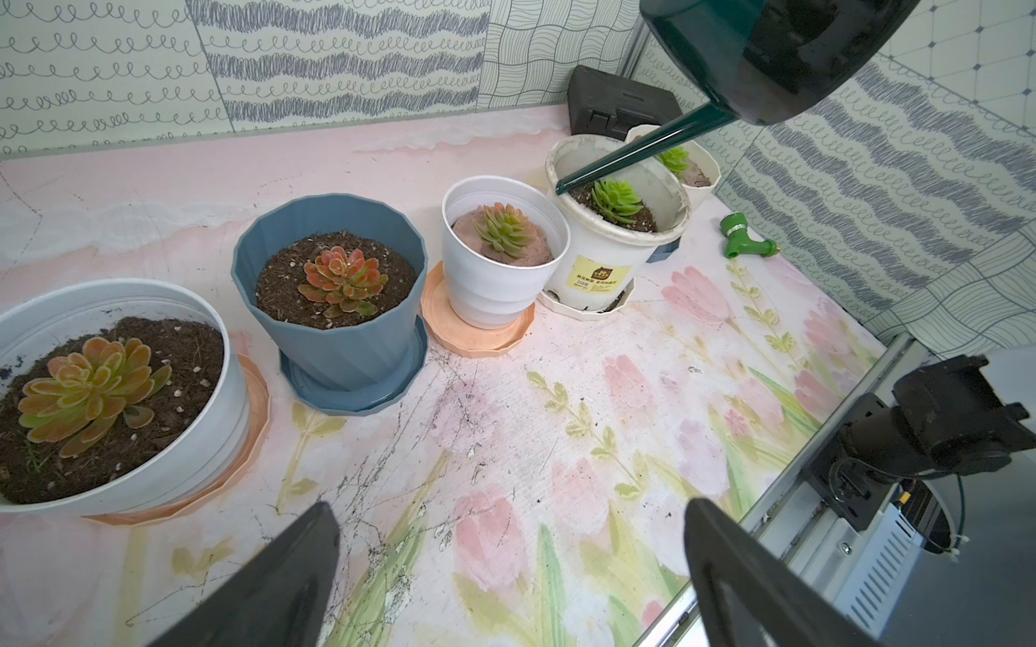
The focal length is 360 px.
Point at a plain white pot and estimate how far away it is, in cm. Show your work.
Location: (494, 290)
Edges: (505, 177), (508, 323)
Size in pixels = sqrt((508 - 505)^2 + (323 - 177)^2) = 146 px
Real size: about 14.9 cm
Distance = focal length * real size / size in pixels = 360 * 14.9 / 146 = 36.7 cm
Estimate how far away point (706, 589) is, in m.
0.087
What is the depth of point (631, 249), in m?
0.374
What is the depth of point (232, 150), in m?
0.495
